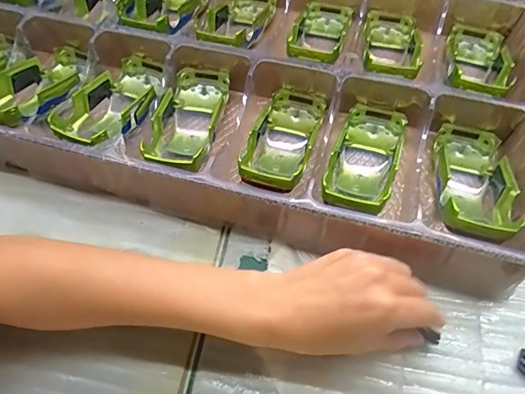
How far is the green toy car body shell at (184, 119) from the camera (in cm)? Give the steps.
Endpoints: (204, 69), (168, 165)
Actual span ~ 9.4 cm
Span in pixels = sqrt((204 - 168)**2 + (165 - 69)**2) = 103 px
Focal length ~ 390 px
Distance = focal length * actual span / span in pixels = 390 * 9.4 / 103 = 35.6 cm
